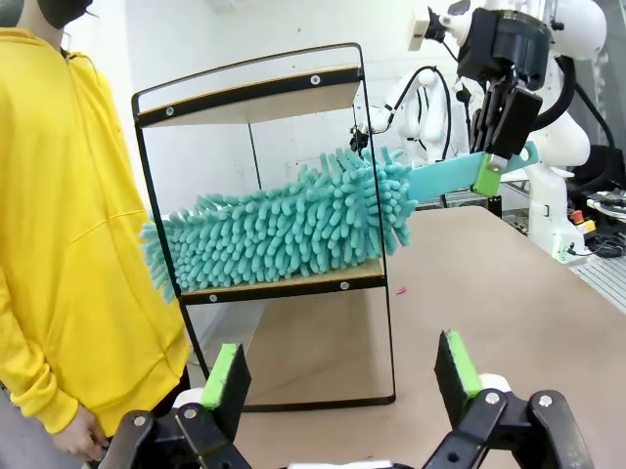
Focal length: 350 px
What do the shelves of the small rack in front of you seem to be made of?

Wood, or something like it.

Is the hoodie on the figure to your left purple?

No, it's yellow.

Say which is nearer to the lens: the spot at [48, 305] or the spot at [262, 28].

spot at [48, 305]

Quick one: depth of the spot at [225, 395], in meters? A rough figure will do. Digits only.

0.11

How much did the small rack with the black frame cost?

I can't tell from the photo.

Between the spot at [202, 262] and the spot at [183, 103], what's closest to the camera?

spot at [183, 103]

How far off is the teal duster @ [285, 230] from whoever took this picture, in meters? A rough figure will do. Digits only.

0.29

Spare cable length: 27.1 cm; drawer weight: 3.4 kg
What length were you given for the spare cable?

27.1 cm

